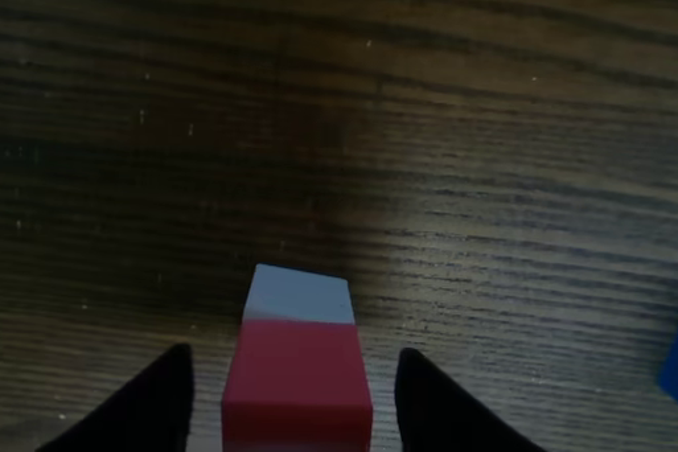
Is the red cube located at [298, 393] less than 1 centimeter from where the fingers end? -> no
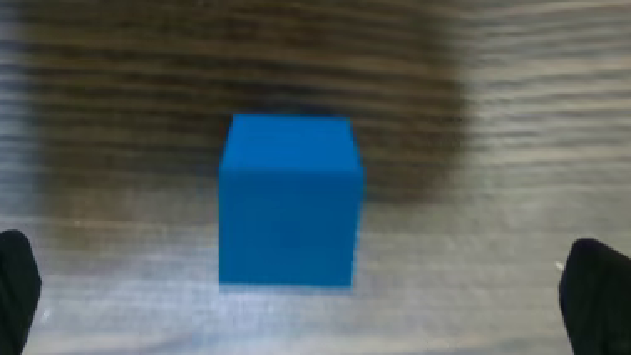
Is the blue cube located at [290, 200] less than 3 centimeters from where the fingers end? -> yes
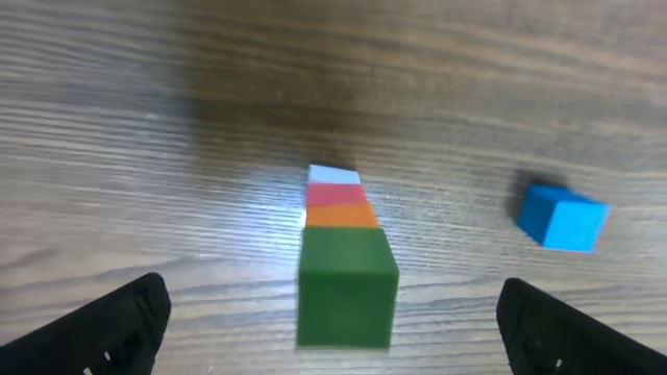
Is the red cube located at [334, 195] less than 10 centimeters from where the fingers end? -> yes
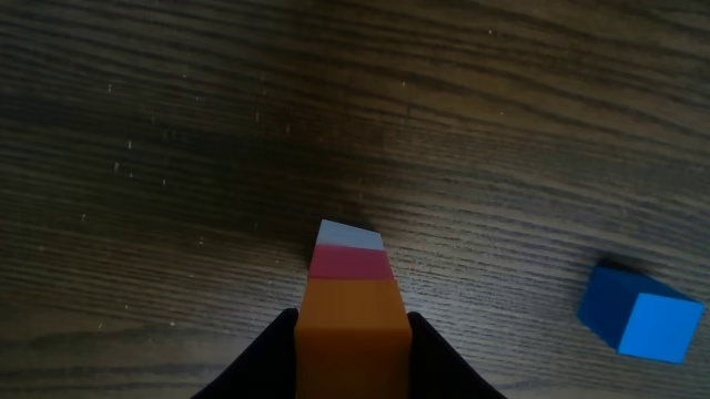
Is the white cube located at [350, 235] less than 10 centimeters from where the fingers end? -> yes
